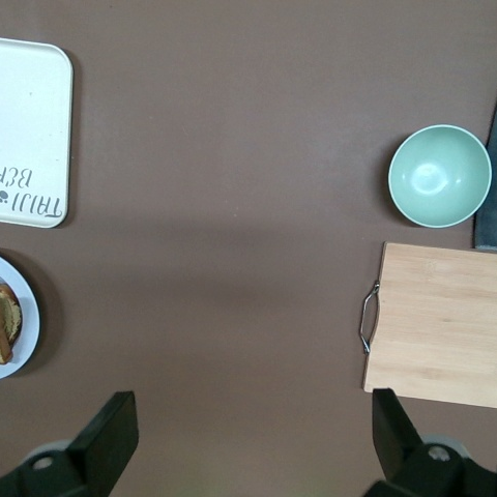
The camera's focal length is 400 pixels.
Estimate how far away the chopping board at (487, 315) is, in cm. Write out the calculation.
Real size ≈ 23.5 cm
Edge pixels: (476, 405), (495, 254)
Size in the image = sqrt((495 - 476)^2 + (405 - 254)^2) = 152 px
Depth = focal length * real size / size in the image = 400 * 23.5 / 152 = 61.8 cm
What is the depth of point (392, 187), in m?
0.547
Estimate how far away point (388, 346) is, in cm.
60.7
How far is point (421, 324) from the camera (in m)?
0.598
